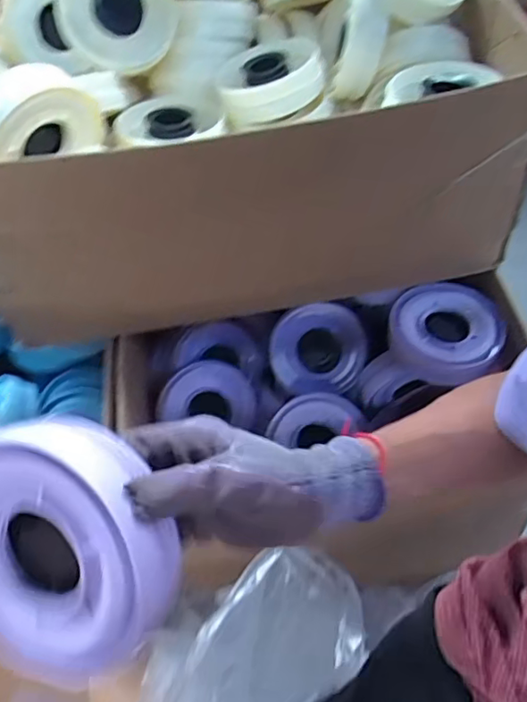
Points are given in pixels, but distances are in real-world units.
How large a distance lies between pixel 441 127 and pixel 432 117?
0.057ft

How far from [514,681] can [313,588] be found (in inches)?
6.16

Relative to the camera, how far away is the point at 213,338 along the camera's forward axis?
88.1 cm

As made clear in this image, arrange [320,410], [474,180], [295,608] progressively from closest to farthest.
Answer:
[295,608] < [474,180] < [320,410]

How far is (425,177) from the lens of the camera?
1.943 ft

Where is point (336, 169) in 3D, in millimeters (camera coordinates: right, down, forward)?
(69, -171, 560)

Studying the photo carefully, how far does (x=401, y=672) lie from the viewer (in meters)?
0.422

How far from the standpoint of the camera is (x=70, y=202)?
0.541 meters

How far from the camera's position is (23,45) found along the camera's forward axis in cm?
71.6

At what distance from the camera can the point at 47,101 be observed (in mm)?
545

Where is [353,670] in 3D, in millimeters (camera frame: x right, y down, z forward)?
(68, 241, 446)

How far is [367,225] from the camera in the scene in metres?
0.627

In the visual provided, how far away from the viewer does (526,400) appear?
15.32 inches

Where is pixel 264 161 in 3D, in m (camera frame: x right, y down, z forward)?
(0.001, -0.171, 0.535)

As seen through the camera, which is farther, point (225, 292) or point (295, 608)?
point (225, 292)

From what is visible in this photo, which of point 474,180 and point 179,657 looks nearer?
point 179,657

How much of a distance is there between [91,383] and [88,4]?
465 mm

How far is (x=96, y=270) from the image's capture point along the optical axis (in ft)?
1.977

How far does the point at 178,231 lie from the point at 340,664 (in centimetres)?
40.6

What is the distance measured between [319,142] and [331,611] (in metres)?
0.406

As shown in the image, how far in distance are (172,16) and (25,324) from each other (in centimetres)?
40.7

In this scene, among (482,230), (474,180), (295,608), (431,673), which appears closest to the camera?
(431,673)

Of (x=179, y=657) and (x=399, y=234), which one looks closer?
(x=179, y=657)
